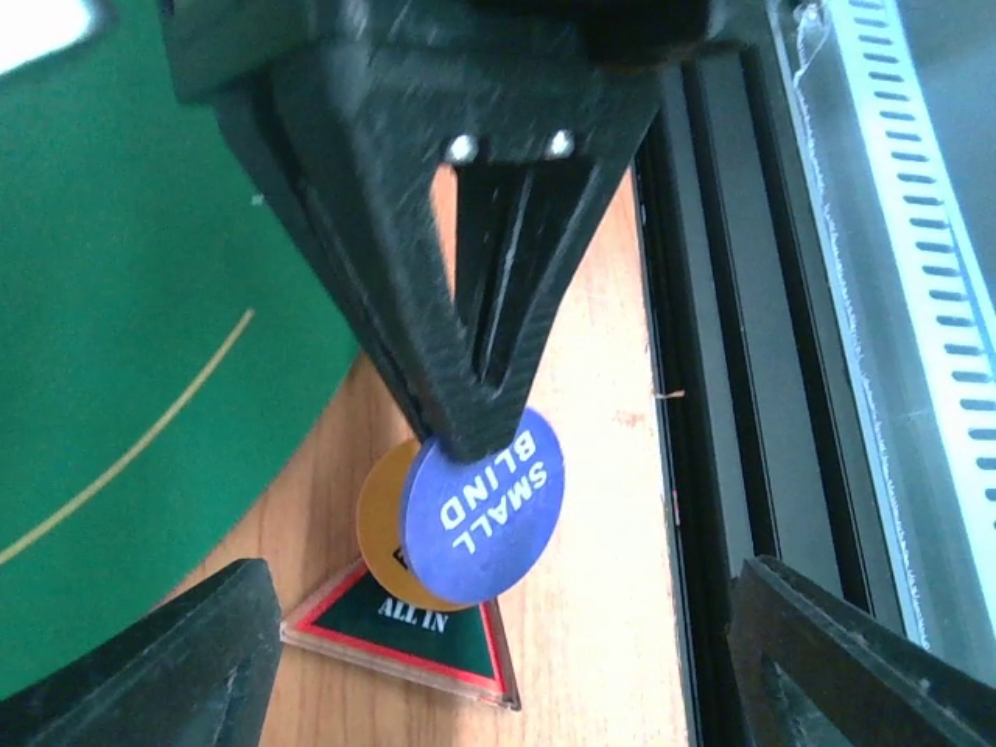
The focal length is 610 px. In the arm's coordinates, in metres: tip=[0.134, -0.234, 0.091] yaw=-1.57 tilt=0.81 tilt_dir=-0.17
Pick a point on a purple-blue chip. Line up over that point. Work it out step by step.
Purple-blue chip: at (483, 500)
Going straight down, the gripper lands at: (470, 600)
Offset right in the image ≈ 0.002 m
Offset up in the image ≈ 0.021 m
Image right, in the arm's axes = (cos(yaw), sin(yaw)) = (cos(-1.57), sin(-1.57)) = (0.001, -1.000)
Image up, in the arm's axes = (-sin(yaw), cos(yaw)) = (1.000, 0.001)
Move = offset right * image right + offset up * image up = 0.002 * (0.001, -1.000) + 0.021 * (1.000, 0.001) = (0.021, -0.002) m
New position = tip + move = (0.134, -0.234) + (0.021, -0.002) = (0.155, -0.236) m
Length of the move = sqrt(0.021^2 + (-0.002)^2) = 0.021 m
Already lined up (within 0.02 m)? 0.021 >= 0.02, so no
